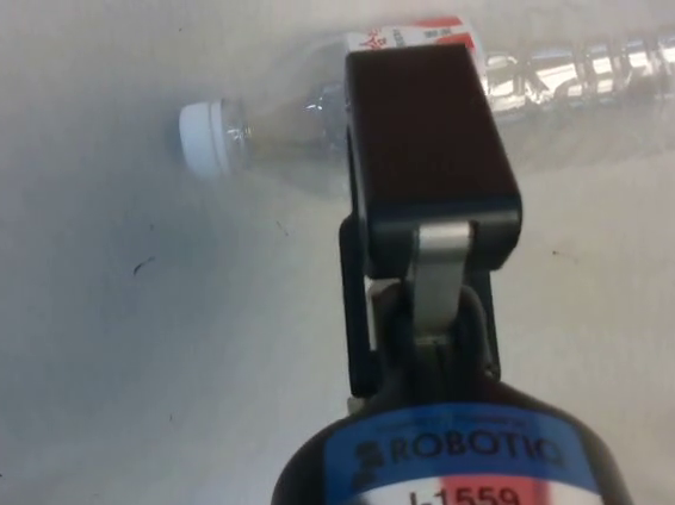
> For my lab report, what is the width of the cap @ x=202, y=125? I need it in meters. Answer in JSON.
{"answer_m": 0.019}
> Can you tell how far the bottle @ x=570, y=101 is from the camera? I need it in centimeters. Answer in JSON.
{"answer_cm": 28.1}
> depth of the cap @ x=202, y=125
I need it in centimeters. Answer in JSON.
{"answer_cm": 30.1}
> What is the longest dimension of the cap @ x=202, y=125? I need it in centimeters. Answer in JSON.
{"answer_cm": 3.1}
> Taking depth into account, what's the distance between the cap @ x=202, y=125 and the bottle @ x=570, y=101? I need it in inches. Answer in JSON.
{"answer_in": 5.7}
